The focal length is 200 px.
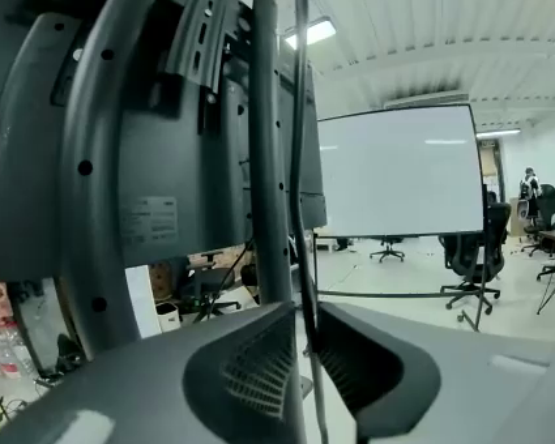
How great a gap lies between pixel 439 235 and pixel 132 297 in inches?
89.20

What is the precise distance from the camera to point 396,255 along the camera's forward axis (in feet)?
10.18

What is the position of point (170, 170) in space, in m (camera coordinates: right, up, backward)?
(-0.143, 0.066, -0.243)

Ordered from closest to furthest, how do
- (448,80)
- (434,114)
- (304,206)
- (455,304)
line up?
(304,206) → (434,114) → (455,304) → (448,80)

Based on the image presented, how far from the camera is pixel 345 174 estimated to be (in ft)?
4.23

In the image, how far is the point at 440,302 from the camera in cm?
152.2

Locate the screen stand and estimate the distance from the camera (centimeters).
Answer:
[261,158], 25.6 centimeters

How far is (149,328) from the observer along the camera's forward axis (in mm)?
1411

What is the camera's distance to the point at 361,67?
6.376ft

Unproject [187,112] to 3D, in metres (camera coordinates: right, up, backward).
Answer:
(-0.136, 0.157, -0.256)

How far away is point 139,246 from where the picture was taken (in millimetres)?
212

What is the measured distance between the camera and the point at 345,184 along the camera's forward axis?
129.5 cm

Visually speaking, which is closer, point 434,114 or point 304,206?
point 304,206

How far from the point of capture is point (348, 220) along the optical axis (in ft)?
4.27

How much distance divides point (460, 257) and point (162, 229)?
2.08 m

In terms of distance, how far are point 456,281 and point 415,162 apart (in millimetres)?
1884

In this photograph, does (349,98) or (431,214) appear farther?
(349,98)

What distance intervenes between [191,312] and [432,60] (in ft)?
12.78
